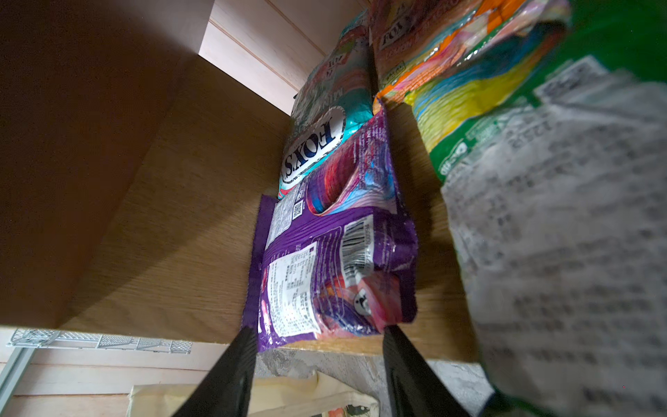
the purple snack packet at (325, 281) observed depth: 5 in
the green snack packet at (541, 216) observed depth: 2 in
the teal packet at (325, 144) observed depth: 8 in
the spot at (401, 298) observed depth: 4 in
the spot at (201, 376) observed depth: 26 in
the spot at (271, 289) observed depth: 6 in
